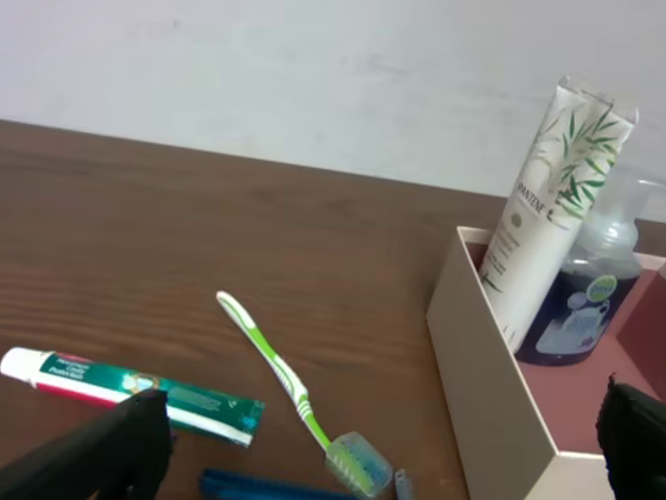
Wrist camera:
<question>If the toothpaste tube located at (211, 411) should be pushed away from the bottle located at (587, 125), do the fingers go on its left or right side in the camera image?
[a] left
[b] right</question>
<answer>[b]</answer>
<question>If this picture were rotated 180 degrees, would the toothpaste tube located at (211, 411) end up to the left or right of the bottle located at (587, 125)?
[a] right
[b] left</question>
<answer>[a]</answer>
